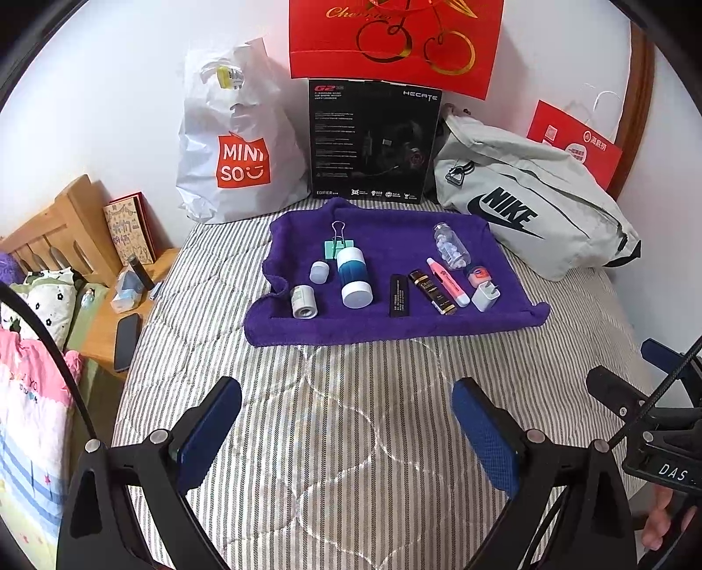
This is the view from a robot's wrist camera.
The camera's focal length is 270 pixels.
distance from camera to the point at [157, 169]? A rough figure will do. Tell me briefly.
Somewhere near 48 cm.
Estimate the distance from the camera to the striped bed @ [351, 417]. A rough figure will do. Answer in a sentence.
It's about 26 cm away.
depth of the point at [382, 410]
A rough figure will do. Tell me briefly.
About 26 cm.
How far away does the point at [247, 272] sit from the point where this was shot? A rough figure will do. Answer in a sentence.
The depth is 37 cm.
Measure the striped bed @ [351, 417] to the point at [375, 286], straight line. A rough figure will do. Tell me briefly.
Approximately 17 cm.
Check: the point at [375, 286] nearer than 80 cm to camera? Return a boolean.
True
how much deeper in the frame is the point at [520, 111] than the point at [405, 340]
A rough figure will do. Tell me briefly.
Just about 5 cm.
